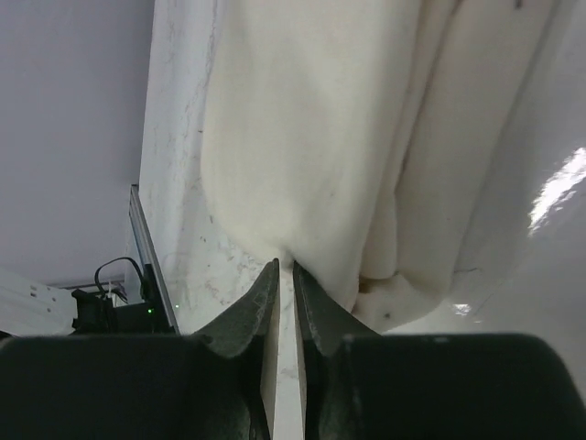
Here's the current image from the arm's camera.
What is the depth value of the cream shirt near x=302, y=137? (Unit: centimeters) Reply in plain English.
The distance between the lens and the cream shirt near x=302, y=137 is 15.0 cm.
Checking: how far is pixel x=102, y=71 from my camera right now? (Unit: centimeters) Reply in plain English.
From where the picture was taken, pixel x=102, y=71 is about 59.4 cm away.
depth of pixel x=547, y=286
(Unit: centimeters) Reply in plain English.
The distance between the lens and pixel x=547, y=286 is 11.2 cm.
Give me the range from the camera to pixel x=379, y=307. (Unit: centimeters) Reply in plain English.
The z-distance from the camera to pixel x=379, y=307 is 13.9 cm.
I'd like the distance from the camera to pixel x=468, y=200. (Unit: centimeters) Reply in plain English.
Pixel x=468, y=200 appears at a camera distance of 12.9 cm.
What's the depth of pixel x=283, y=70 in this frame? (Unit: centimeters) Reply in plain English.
The depth of pixel x=283, y=70 is 16.5 cm.
